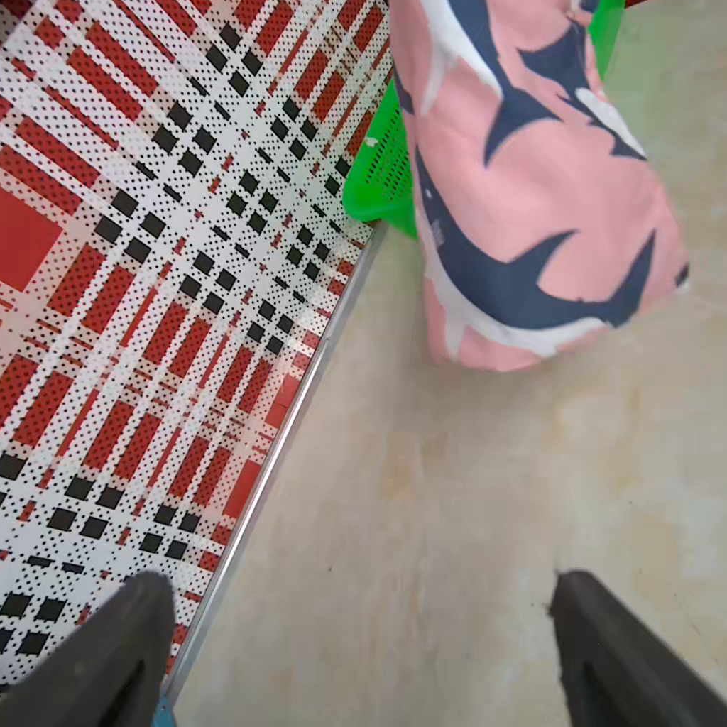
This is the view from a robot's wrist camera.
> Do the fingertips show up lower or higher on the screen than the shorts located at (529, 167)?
Lower
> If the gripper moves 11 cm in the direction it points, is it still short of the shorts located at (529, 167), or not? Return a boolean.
True
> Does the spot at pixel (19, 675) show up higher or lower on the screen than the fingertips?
Lower
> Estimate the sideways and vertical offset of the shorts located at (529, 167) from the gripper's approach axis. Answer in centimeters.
Right by 8.6 cm, up by 4.9 cm
